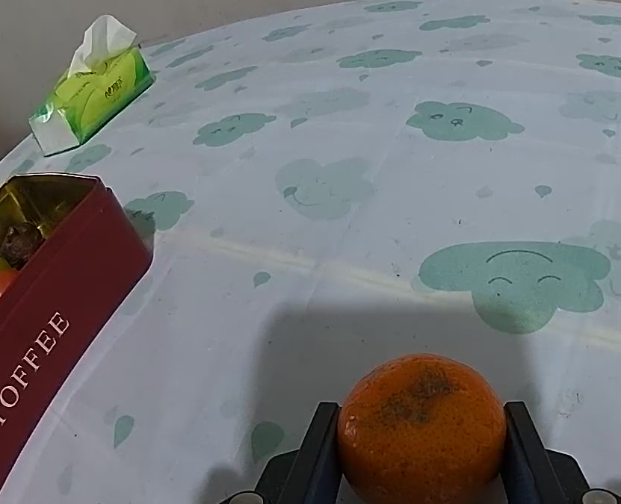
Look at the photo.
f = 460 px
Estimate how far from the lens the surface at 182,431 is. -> 15.0cm
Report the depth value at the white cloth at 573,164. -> 18.6cm
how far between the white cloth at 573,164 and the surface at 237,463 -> 18.8cm
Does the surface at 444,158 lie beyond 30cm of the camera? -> No
